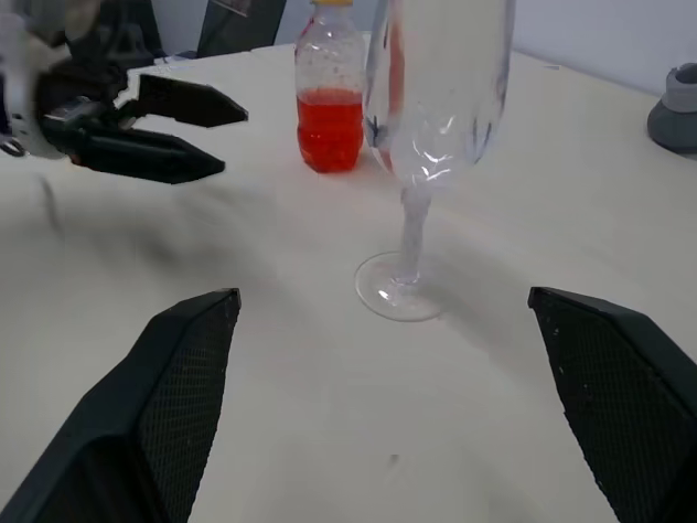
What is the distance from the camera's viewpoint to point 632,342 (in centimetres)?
7.0

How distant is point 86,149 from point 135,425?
0.240 m

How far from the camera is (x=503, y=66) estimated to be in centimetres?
18.8

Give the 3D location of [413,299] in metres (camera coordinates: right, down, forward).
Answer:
(0.043, 0.025, 0.293)

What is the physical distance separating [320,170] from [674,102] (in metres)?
0.367

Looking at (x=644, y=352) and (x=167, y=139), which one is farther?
(x=167, y=139)

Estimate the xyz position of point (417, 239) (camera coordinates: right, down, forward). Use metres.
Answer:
(0.041, -0.013, 0.258)

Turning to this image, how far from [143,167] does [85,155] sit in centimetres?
3.5

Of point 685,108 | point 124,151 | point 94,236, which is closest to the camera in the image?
point 124,151

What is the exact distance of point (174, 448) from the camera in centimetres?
6.5

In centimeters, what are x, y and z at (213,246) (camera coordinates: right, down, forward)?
(-10.2, -1.2, 32.7)

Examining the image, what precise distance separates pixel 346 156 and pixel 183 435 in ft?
1.166

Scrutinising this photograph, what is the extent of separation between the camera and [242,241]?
335 mm

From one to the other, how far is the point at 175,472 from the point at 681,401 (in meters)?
0.074

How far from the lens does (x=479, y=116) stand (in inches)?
7.69

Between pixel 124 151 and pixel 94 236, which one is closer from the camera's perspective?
pixel 124 151

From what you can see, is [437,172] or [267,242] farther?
[267,242]

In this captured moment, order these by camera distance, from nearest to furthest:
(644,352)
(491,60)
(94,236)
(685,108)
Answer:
1. (644,352)
2. (491,60)
3. (94,236)
4. (685,108)

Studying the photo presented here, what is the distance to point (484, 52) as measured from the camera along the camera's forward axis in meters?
0.179

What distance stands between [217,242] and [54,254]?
118 mm

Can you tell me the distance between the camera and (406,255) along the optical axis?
0.272 metres

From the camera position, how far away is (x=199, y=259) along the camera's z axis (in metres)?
0.314

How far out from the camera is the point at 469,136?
0.657 ft
